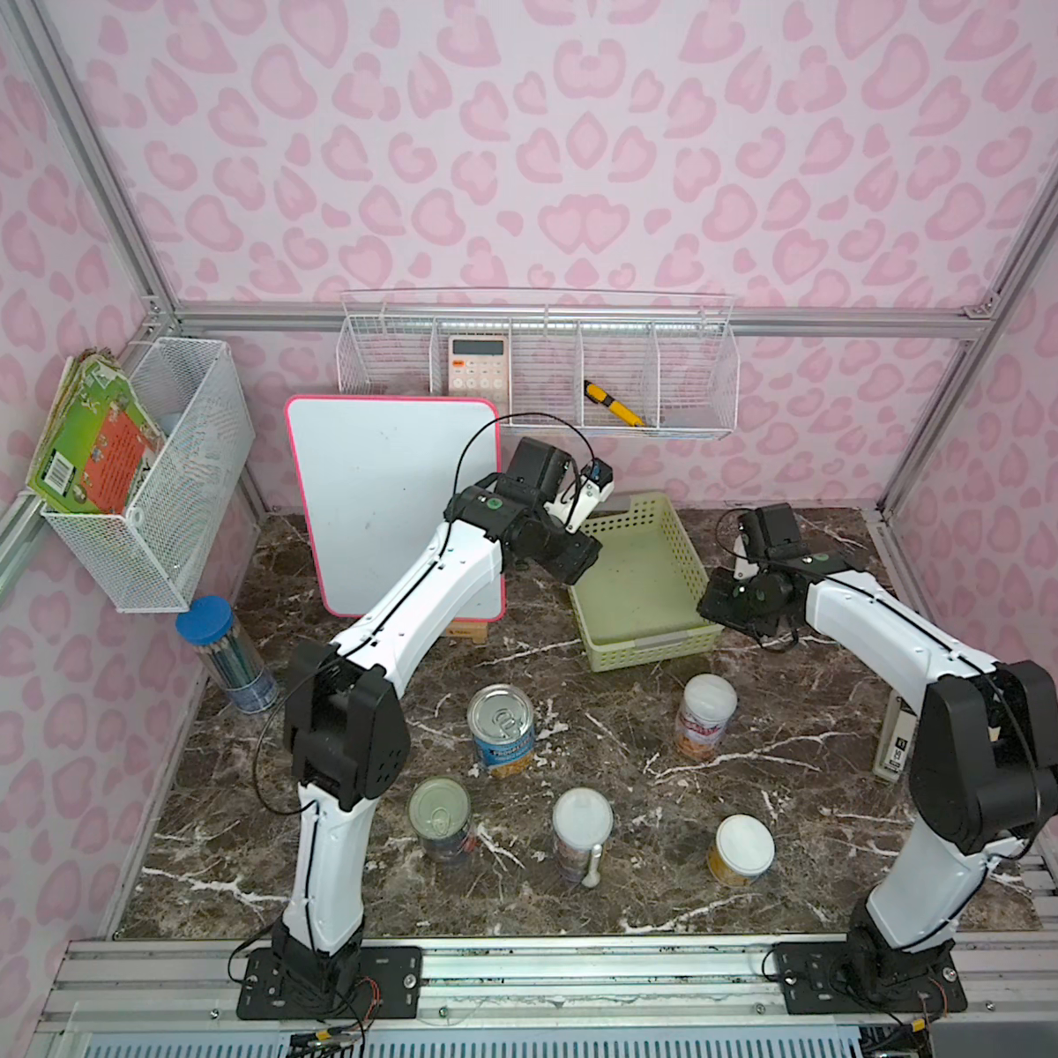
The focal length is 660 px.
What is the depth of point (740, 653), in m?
1.036
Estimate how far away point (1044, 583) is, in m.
0.918
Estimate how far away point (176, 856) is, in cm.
84.8
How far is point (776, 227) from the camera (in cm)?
89.5
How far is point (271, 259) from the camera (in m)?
0.919
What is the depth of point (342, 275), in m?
0.944
